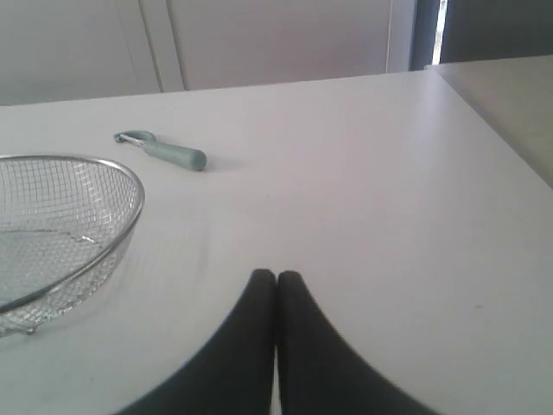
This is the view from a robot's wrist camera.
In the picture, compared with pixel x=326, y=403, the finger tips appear higher.
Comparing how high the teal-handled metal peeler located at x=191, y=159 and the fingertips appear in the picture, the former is higher.
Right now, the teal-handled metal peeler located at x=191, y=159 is 392 mm from the gripper tips.
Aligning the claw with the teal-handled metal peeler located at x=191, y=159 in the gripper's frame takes 95 mm left and 66 mm down.
